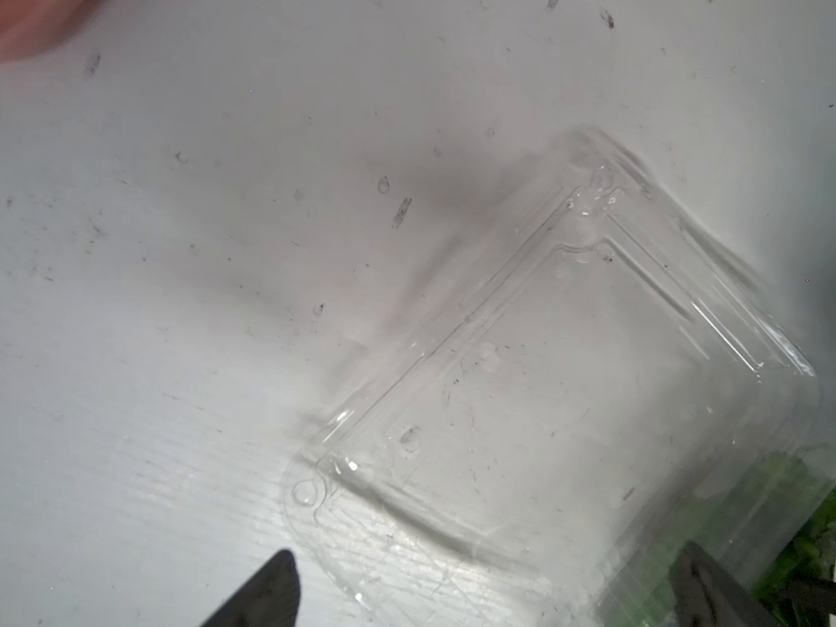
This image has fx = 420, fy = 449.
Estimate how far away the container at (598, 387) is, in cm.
18.1
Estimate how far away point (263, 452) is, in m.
0.152
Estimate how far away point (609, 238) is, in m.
0.177
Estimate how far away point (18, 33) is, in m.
0.116
